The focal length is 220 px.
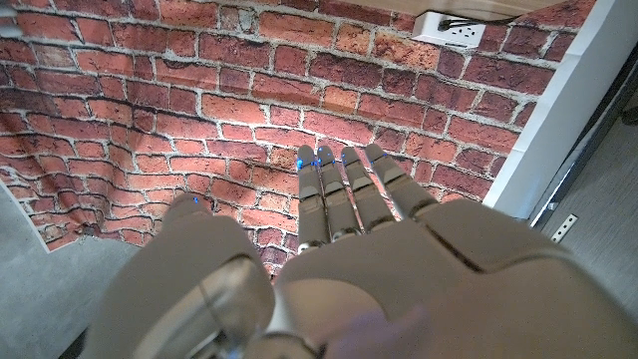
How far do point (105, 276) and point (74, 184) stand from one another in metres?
0.75

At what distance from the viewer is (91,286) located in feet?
4.05

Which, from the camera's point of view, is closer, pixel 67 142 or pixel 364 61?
pixel 364 61

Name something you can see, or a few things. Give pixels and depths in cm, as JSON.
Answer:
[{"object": "power strip", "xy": [446, 28], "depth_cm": 49.3}]

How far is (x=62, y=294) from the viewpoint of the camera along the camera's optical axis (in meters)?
1.09

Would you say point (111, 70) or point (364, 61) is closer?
point (364, 61)

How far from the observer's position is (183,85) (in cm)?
61.5

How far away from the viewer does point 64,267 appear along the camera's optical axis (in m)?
1.07

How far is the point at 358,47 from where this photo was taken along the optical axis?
563 millimetres

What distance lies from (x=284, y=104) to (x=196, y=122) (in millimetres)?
263

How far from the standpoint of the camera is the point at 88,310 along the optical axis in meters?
1.25

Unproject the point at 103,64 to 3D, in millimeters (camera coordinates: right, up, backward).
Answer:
(-642, 339, -675)

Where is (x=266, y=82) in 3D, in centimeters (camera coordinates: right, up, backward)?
(-12.5, 25.0, -58.6)

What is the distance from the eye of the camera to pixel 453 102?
618 mm

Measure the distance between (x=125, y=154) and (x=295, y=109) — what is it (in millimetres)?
598

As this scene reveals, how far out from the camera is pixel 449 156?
0.67 m

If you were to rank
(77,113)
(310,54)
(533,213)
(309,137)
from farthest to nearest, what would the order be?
(533,213)
(77,113)
(309,137)
(310,54)

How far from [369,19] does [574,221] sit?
1.70 m
